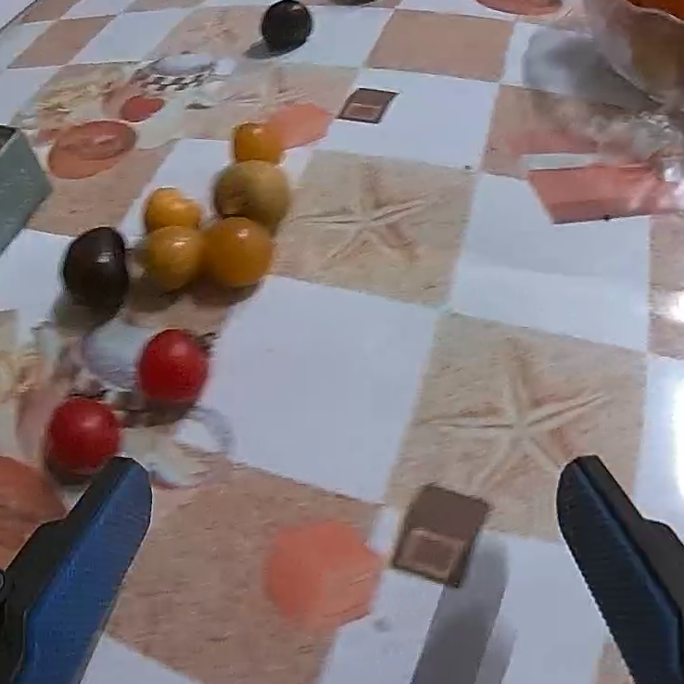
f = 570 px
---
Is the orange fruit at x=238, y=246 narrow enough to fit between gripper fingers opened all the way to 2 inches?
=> yes
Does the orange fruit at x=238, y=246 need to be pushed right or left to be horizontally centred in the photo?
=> right
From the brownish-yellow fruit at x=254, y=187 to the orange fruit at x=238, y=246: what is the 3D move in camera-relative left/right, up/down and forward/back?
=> 0.1 inches left, 0.8 inches down, 0.3 inches back
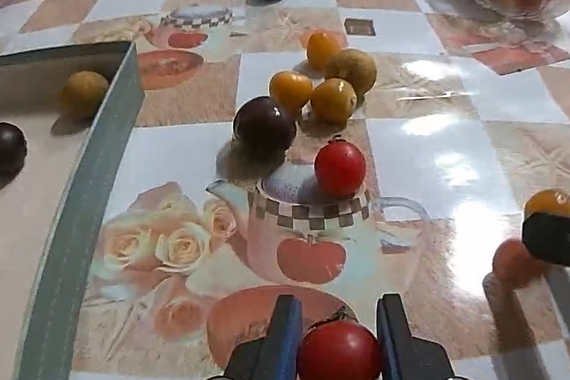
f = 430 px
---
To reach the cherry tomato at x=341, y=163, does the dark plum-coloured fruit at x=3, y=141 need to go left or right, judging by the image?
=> right
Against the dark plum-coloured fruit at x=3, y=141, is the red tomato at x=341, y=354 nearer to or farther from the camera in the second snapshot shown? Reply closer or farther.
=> closer
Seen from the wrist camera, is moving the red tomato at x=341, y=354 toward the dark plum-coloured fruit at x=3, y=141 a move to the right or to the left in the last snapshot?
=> left
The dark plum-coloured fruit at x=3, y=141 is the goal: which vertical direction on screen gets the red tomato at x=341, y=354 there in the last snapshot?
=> up
